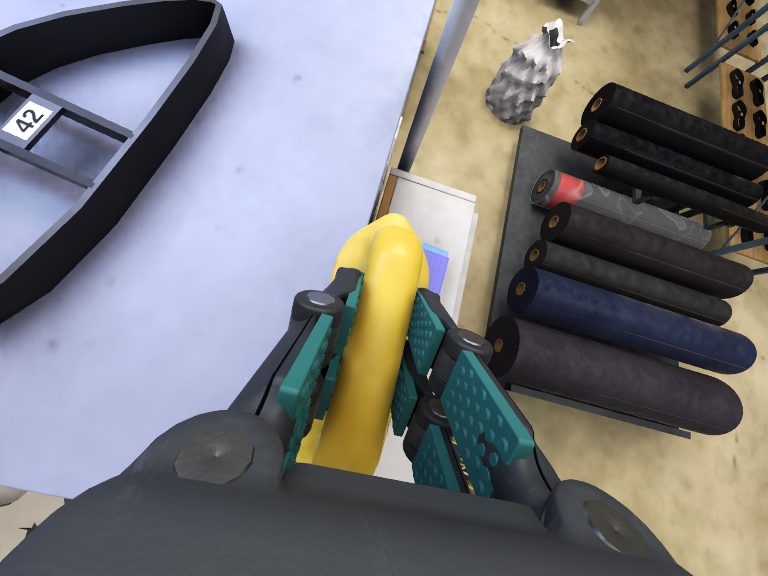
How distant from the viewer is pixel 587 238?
4.937ft

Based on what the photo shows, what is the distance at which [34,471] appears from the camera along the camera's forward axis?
181 mm

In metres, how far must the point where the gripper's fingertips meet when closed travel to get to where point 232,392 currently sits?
0.15

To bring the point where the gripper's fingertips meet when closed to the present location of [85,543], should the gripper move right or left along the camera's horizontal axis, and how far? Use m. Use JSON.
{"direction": "left", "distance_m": 0.020}

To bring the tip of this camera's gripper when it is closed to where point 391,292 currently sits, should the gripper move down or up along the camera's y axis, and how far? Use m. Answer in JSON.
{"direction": "up", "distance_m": 0.022}

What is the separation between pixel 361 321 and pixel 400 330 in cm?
1.8

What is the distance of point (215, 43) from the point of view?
0.792 feet

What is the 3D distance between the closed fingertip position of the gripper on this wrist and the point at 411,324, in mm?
18

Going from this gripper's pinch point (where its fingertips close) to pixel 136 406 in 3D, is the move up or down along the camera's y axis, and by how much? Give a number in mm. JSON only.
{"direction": "down", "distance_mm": 61}

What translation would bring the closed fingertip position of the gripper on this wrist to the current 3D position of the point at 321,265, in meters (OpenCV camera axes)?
(-0.051, -0.044, 0.113)

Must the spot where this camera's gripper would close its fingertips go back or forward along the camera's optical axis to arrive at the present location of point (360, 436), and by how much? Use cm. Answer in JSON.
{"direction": "back", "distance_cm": 1.8}

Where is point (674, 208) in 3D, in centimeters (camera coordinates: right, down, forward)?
(205.7, -56.3, 193.7)

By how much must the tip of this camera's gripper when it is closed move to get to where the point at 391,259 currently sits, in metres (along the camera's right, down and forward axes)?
(0.007, -0.037, -0.001)

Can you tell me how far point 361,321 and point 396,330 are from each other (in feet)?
0.05

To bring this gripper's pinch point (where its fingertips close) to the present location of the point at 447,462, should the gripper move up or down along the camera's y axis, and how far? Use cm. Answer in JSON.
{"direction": "down", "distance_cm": 2.7}

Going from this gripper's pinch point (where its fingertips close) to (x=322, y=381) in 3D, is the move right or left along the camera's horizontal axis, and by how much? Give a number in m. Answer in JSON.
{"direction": "left", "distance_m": 0.018}

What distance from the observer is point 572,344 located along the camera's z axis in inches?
54.30

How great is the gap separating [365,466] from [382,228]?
0.349 ft

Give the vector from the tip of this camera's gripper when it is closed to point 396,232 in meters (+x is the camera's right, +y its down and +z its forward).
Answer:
(0.010, -0.052, 0.009)

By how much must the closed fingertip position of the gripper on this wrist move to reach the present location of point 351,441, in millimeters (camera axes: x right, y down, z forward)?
(-9, 36, -19)
